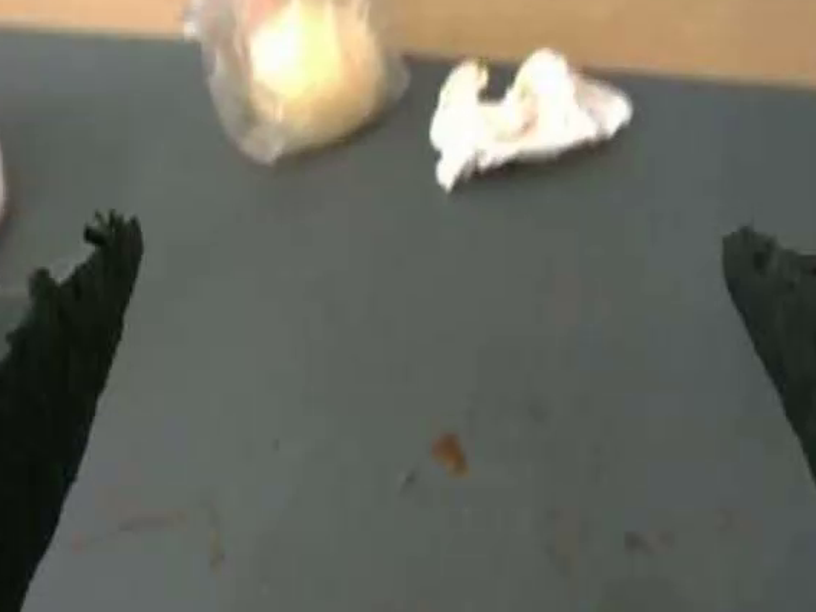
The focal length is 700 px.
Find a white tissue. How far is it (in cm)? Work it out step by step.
Location: (556, 111)
Opposite edges: (430, 134), (601, 81)
Span in pixels = sqrt((601 - 430)^2 + (134 - 81)^2) = 179 px
True span ≈ 9.2 cm
Depth = focal length * true span / span in pixels = 700 * 9.2 / 179 = 36.0 cm
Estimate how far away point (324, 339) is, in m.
0.29
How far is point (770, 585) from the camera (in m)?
0.20
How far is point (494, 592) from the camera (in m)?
0.21
